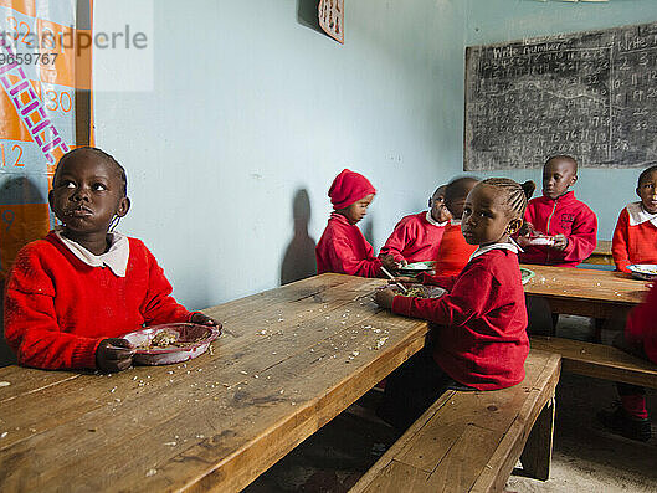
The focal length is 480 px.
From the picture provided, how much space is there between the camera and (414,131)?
495cm

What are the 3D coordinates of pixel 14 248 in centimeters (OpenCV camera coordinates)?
(-110, 1, 171)

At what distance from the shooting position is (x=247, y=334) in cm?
166

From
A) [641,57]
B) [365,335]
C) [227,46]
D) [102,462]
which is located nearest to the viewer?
[102,462]

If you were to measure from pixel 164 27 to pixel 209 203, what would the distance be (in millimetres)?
860

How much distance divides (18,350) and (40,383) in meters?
0.19

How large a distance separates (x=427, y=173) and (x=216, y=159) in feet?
10.7

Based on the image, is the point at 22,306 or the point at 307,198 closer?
the point at 22,306

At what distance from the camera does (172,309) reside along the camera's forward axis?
5.77 feet

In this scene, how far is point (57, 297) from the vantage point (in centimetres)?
146

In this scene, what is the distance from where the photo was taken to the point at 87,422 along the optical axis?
1.02 metres

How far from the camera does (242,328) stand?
1.73 metres

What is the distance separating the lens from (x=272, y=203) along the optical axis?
306 cm

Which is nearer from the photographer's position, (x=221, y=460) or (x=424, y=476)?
(x=221, y=460)

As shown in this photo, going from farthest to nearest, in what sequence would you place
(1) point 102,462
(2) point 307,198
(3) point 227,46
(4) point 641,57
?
1. (4) point 641,57
2. (2) point 307,198
3. (3) point 227,46
4. (1) point 102,462

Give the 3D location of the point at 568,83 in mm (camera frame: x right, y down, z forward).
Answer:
(2718, -1844, 5354)

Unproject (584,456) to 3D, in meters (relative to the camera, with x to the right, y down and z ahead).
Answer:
(1.28, 1.05, 2.36)

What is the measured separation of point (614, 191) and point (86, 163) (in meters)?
5.35

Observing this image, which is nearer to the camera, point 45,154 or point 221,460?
point 221,460

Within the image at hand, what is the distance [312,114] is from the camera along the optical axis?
3376mm

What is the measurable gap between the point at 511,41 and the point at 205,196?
15.7 feet

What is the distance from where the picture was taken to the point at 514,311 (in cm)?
188

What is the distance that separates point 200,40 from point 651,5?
4917 mm
